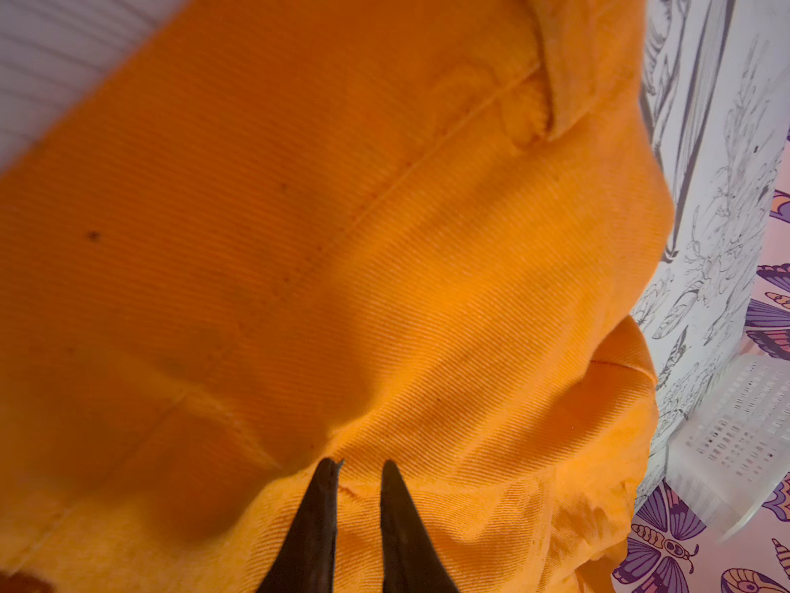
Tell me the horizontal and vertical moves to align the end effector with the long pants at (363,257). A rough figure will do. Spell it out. Right zero centimetres and up six centimetres
